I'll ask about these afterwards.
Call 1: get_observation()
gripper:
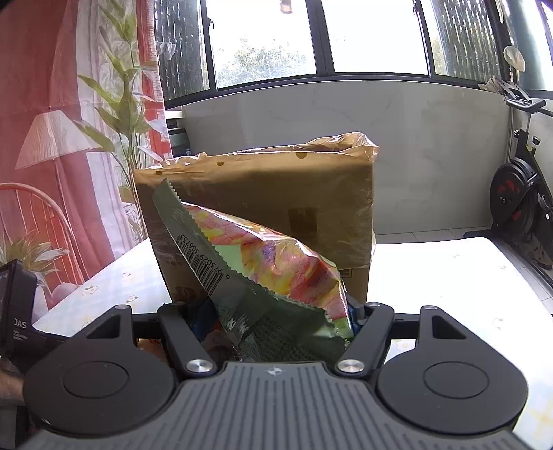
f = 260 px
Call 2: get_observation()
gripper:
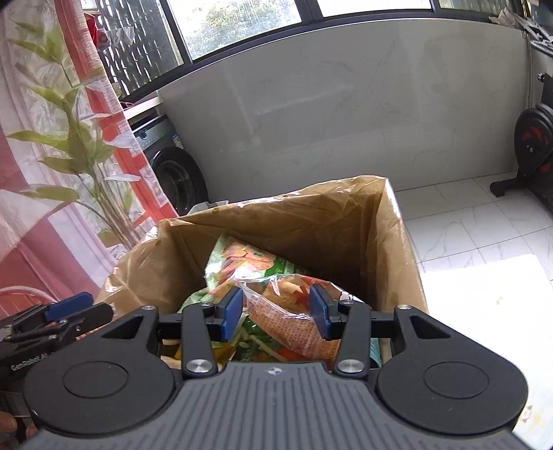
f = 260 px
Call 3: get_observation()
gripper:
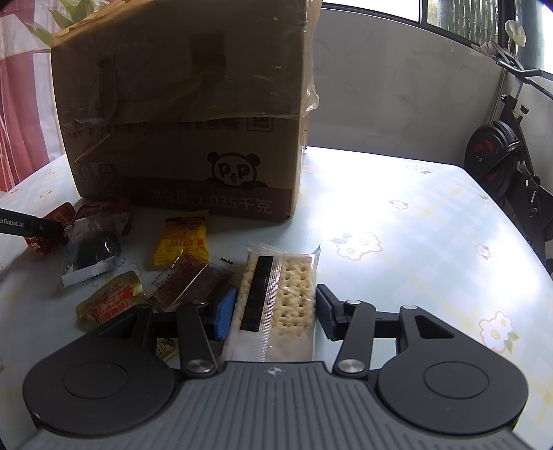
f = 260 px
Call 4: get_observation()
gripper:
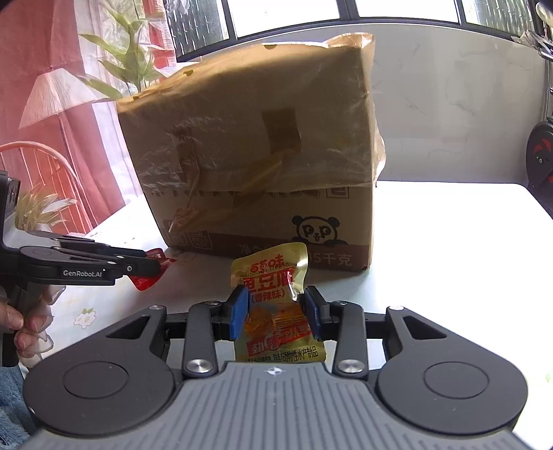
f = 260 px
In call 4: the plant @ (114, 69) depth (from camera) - 53 cm.
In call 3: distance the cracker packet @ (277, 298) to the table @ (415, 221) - 19 cm.
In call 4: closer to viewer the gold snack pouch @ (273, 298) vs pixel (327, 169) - The gold snack pouch @ (273, 298).
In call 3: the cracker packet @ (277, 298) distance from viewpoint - 13 cm.
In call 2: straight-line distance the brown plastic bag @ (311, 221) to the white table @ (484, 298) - 31 cm.
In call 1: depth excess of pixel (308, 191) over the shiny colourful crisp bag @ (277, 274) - 14 cm.
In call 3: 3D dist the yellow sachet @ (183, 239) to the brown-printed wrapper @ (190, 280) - 5 cm.
